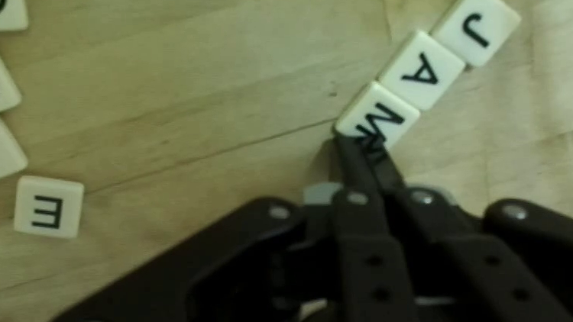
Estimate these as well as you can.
1. Is the tile at <422, 72> nearer than 7 centimetres to the camera or not?
No.
2. How far is the point at <232, 39> away from the tile at <422, 72>, in centimeters?
5.6 centimetres.
3. how far away is the point at <66, 57> from the camera in this shot
(in centimeters)
14.6 centimetres.
4. Measure the straight-line distance from the point at <218, 94> to the point at <302, 67>. (in centimeters)
2.5 centimetres.
5. How far from the point at <510, 27> is the point at <98, 223>, in centimeters?
13.7 centimetres.
6. Give the 3D distance separating the point at <66, 57> and the point at <132, 211>. (in centimeters)
5.3 centimetres.
7. From where this photo was taken, how far away is the point at <510, 27>, in centimeters?
16.3 centimetres.
